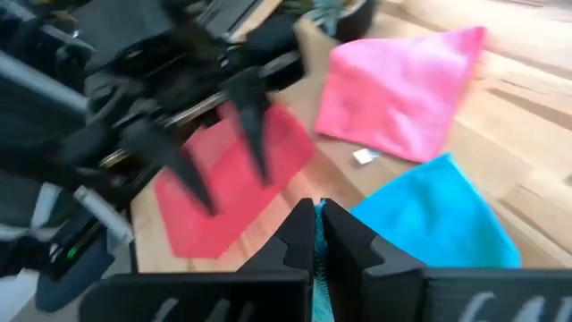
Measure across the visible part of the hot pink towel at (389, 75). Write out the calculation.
Actual size ≈ 18.1 cm
Opposite edges: (330, 58), (460, 97)
Apparent size = sqrt((460 - 330)^2 + (97 - 58)^2) = 136 px
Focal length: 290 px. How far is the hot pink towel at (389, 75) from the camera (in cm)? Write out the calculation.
Depth = focal length * actual size / apparent size = 290 * 18.1 / 136 = 38.6 cm
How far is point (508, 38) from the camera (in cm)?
33.4
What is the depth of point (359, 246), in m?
0.068
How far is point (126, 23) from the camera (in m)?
0.183
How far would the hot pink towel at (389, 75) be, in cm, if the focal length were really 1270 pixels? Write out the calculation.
Depth = focal length * actual size / apparent size = 1270 * 18.1 / 136 = 169.0 cm
